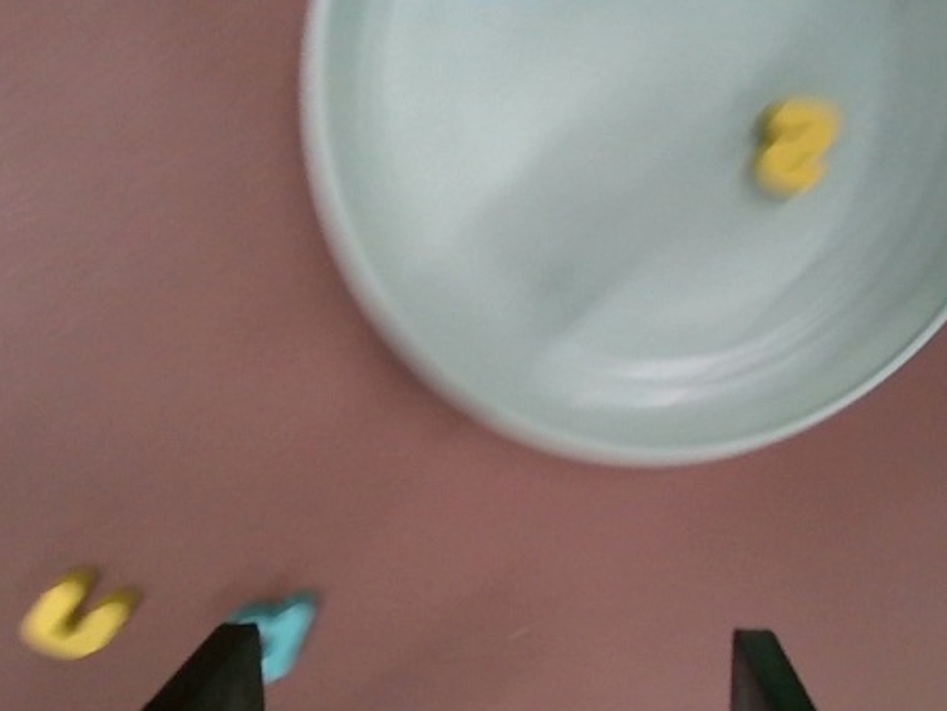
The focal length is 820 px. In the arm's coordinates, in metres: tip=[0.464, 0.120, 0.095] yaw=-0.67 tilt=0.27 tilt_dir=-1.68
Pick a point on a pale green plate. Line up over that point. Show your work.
Pale green plate: at (559, 26)
Where the gripper would land: (471, 431)
Gap right in the picture: about 0.029 m
Gap up in the picture: about 0.120 m
Picture right, in the arm's axes = (cos(yaw), sin(yaw)) = (cos(-0.67), sin(-0.67)) = (0.784, -0.621)
Picture up, in the arm's axes = (-sin(yaw), cos(yaw)) = (0.621, 0.784)
Move = gap right * picture right + gap up * picture up = 0.029 * (0.784, -0.621) + 0.120 * (0.621, 0.784) = (0.097, 0.076) m
Target = tip + move = (0.464, 0.120) + (0.097, 0.076) = (0.561, 0.196) m
Distance to move = sqrt(0.097^2 + 0.076^2) = 0.123 m
Lined up to begin with (within 0.02 m)? 0.123 >= 0.02, so no
